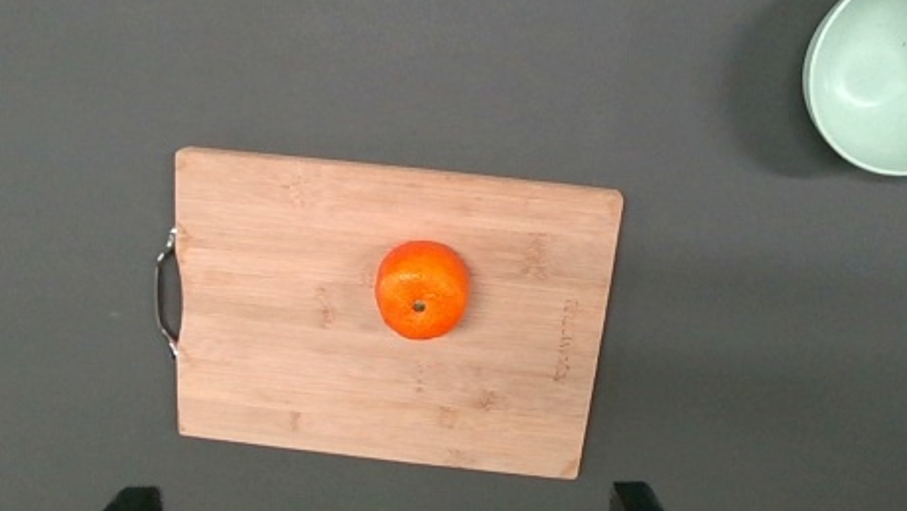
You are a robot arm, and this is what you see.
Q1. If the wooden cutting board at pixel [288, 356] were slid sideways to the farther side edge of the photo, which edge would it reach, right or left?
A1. Right.

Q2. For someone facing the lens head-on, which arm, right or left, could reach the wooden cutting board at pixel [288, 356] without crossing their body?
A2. Right.

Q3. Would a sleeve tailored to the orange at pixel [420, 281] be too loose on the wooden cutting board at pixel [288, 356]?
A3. No.

